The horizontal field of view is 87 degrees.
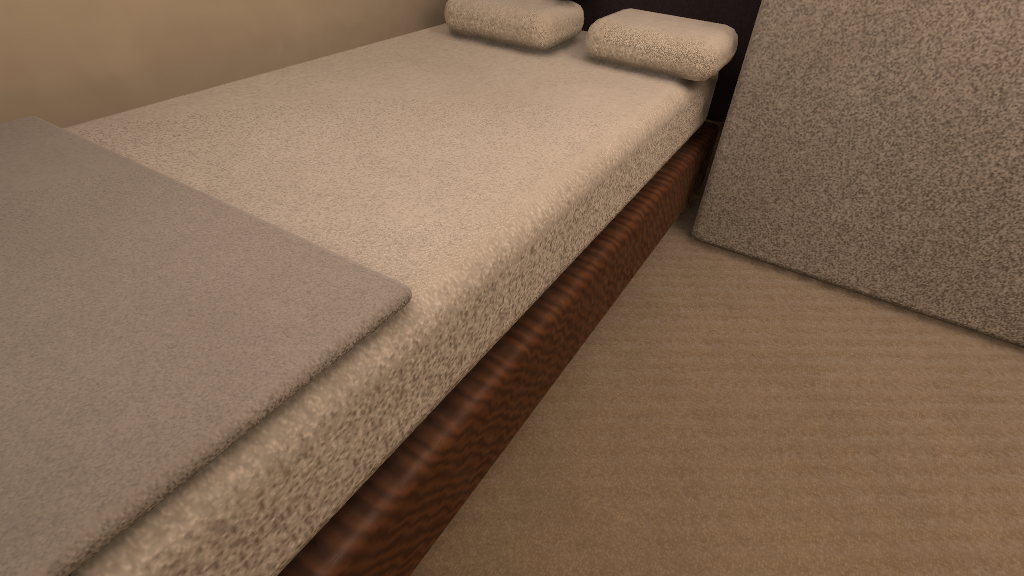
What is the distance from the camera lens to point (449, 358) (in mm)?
976

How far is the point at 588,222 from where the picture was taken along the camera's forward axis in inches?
54.71

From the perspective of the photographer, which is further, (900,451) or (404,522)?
(900,451)

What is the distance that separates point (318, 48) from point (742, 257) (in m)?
1.86

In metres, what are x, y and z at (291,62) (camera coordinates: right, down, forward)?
(-0.817, -0.835, 2.015)

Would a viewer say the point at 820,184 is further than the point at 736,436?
Yes

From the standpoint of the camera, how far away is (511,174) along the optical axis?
121.8 cm

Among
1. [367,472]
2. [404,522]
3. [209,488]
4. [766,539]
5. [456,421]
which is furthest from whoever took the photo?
[766,539]

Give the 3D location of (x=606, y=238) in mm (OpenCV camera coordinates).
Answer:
(276, -145, 1591)

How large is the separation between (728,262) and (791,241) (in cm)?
23.6

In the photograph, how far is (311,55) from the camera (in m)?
2.08

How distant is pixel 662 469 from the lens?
1402 millimetres

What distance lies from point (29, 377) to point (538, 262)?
2.776 ft

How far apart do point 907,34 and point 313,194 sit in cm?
172.2

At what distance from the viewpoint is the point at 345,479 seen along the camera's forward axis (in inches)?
32.22

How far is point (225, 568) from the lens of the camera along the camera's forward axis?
65.4 centimetres

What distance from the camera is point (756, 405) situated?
159.0cm

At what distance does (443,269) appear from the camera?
0.93m

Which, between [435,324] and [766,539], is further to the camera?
[766,539]

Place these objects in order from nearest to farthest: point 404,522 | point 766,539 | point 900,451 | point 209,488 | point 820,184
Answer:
point 209,488
point 404,522
point 766,539
point 900,451
point 820,184

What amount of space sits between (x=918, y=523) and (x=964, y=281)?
95.1cm

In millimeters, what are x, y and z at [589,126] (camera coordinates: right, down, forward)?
(210, -437, 1471)

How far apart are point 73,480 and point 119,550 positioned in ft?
0.28
